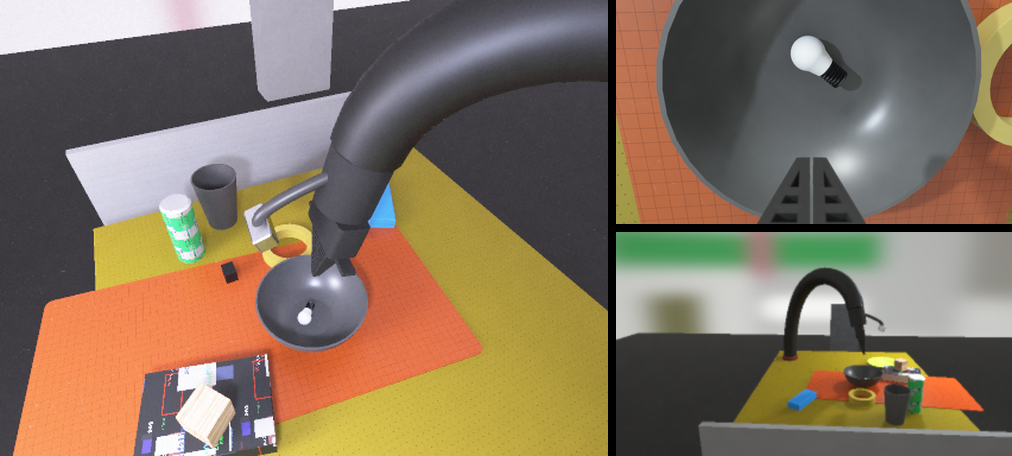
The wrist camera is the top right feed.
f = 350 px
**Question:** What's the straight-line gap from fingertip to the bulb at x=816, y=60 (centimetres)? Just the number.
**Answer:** 11.1

